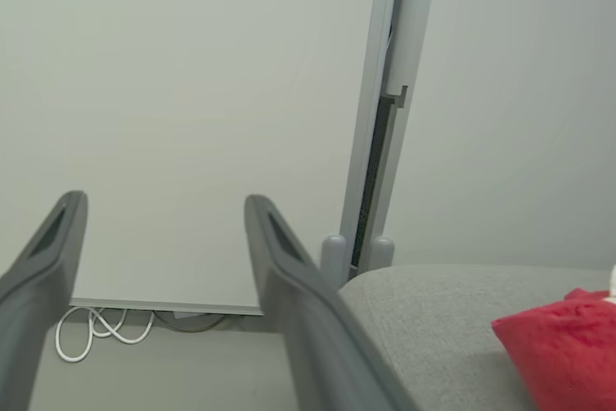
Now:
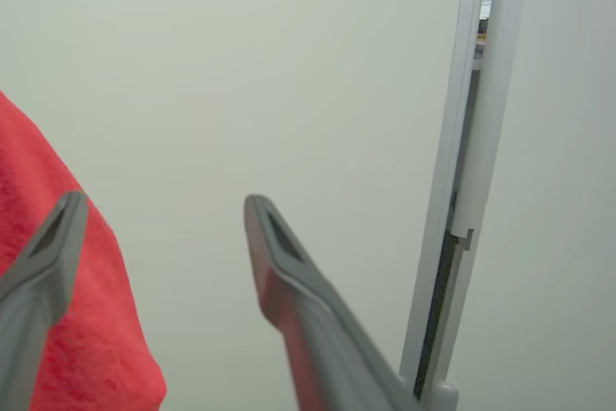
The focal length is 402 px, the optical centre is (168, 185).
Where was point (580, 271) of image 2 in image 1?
[507, 116]
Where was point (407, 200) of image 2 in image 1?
[343, 61]
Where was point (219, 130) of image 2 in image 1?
[145, 1]
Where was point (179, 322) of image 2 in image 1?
[128, 213]
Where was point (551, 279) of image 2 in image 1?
[480, 127]
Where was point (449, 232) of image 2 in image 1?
[384, 90]
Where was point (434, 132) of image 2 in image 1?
out of view
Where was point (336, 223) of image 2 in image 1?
[274, 93]
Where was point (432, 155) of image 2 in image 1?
[367, 9]
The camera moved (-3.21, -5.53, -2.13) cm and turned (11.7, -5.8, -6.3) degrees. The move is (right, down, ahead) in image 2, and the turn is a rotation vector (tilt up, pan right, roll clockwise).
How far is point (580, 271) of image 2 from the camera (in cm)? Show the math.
Match in image 1: (507, 116)
Lens distortion: too large to triangulate
Depth by eye ~ 56.3 cm
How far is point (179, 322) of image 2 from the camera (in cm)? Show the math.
Match in image 1: (128, 213)
Lens distortion: small
Corrected for the turn = (128, 213) rotated by (-11.7, 5.8, 6.3) degrees = (161, 295)
Shift in y = 295 - 322 = -27 px
Pixels from centre = 295 - 185 = 110 px
Depth = (focal length * move down - pixels from centre * move ahead) / shift = (402 * (-5.53) - 110 * (-2.13)) / (-27) = (-2223.06 - (-234.3)) / (-27) = -1988.76 / (-27) = 73.7 cm
